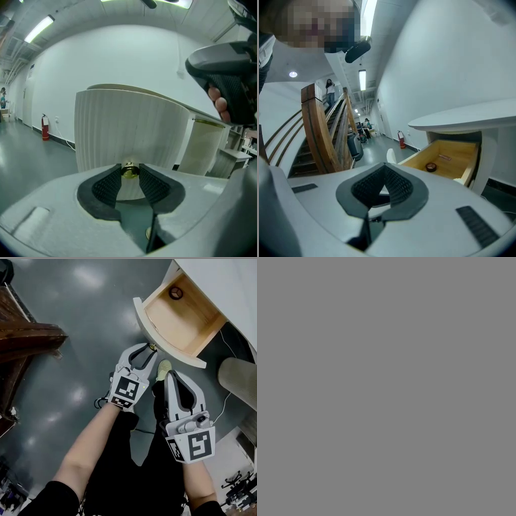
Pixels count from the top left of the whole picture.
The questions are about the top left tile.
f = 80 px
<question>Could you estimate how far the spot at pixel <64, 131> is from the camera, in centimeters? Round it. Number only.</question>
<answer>108</answer>
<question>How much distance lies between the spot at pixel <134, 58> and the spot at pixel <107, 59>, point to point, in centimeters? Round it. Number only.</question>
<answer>35</answer>
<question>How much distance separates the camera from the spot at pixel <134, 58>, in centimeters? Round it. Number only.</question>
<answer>76</answer>
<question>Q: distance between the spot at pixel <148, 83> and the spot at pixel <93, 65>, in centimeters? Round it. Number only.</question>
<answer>82</answer>
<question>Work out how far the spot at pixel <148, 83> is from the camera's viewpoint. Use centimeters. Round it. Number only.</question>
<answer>80</answer>
